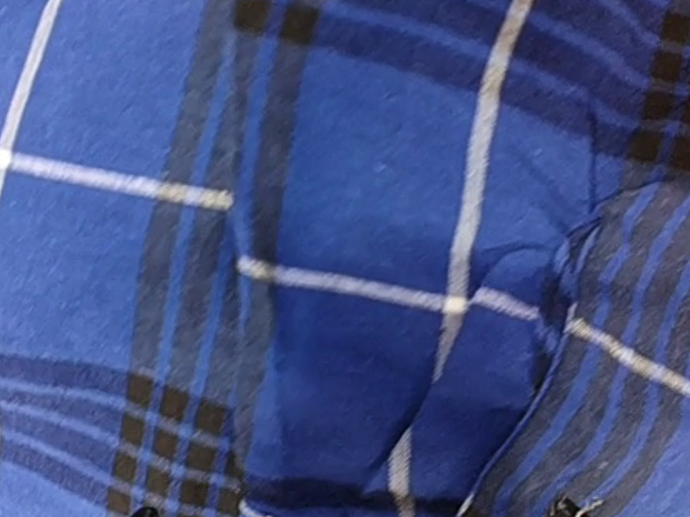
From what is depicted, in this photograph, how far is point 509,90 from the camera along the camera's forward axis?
0.347 feet

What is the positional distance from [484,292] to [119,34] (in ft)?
0.315

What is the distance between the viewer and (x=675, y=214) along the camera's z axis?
10.3 centimetres

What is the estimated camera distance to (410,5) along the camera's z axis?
0.343 ft

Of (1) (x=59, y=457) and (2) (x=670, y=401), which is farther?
(1) (x=59, y=457)

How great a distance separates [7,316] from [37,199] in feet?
0.096

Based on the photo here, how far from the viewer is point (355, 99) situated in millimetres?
108

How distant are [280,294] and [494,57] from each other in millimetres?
63

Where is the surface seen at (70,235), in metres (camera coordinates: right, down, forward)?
(-0.061, -0.005, 0.116)

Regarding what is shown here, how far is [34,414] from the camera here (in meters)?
0.121

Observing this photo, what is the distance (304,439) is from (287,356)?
0.059 feet

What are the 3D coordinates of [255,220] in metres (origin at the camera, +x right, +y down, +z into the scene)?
(-0.017, -0.007, 0.110)

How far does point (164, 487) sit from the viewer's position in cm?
12.0

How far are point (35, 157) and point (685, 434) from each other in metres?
0.153

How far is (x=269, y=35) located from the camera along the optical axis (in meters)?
0.104

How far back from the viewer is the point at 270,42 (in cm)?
10.4

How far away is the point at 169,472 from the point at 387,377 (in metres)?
0.056

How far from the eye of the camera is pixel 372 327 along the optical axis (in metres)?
0.110

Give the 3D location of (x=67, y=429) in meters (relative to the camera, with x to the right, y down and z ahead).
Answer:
(-0.066, 0.041, 0.121)
